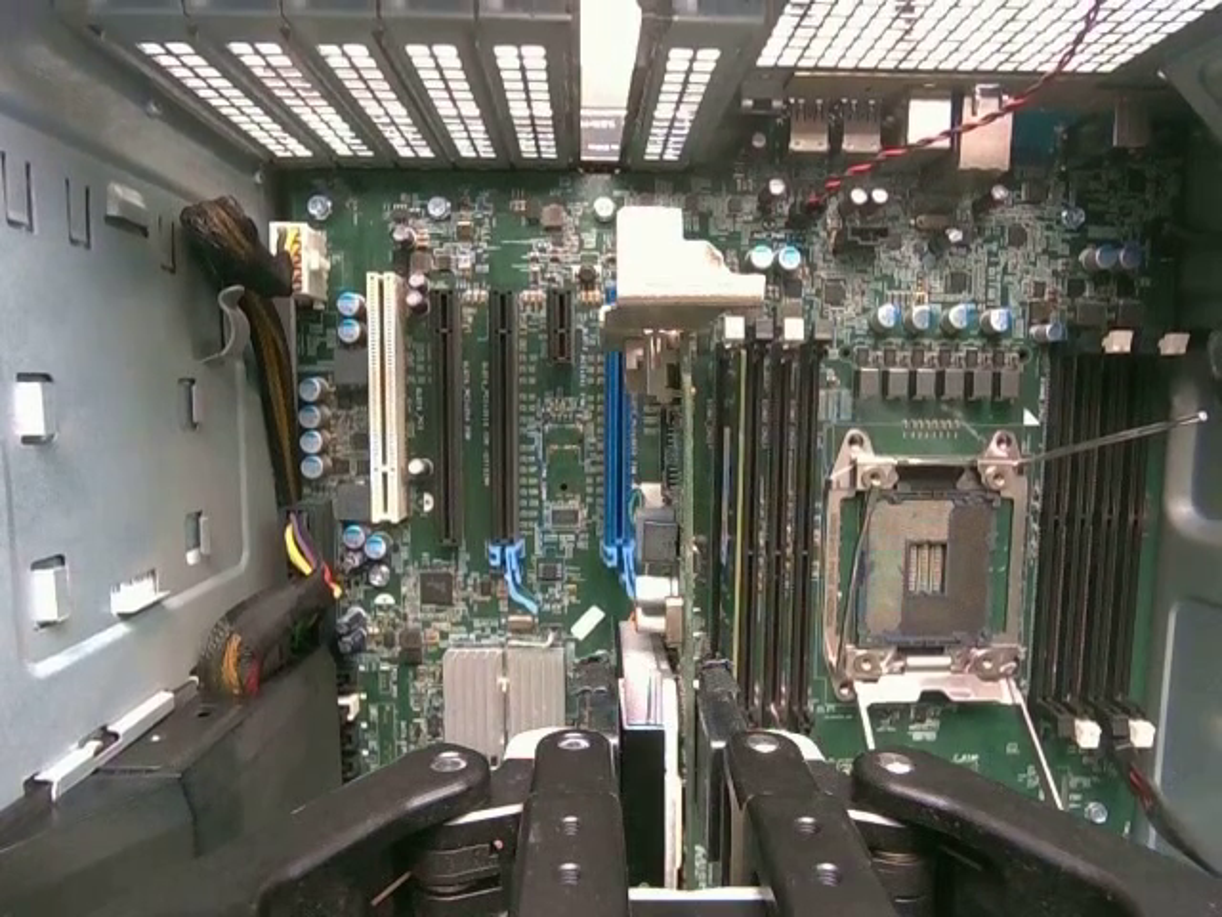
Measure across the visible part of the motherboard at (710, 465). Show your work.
Actual size ≈ 31.7 cm
Edge pixels: (303, 442), (1157, 492)
Size in pixels = √((1157 − 303)² + (492 − 442)²) = 855 px
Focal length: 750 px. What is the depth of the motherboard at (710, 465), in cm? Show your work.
Distance from the camera = focal length × actual size ÷ size in pixels = 750 × 31.7 ÷ 855 = 27.8 cm
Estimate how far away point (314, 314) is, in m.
0.267
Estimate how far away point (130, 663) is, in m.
0.183
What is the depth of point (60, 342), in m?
0.159
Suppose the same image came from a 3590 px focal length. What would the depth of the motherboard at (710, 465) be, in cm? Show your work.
Distance from the camera = focal length × actual size ÷ size in pixels = 3590 × 31.7 ÷ 855 = 133.1 cm
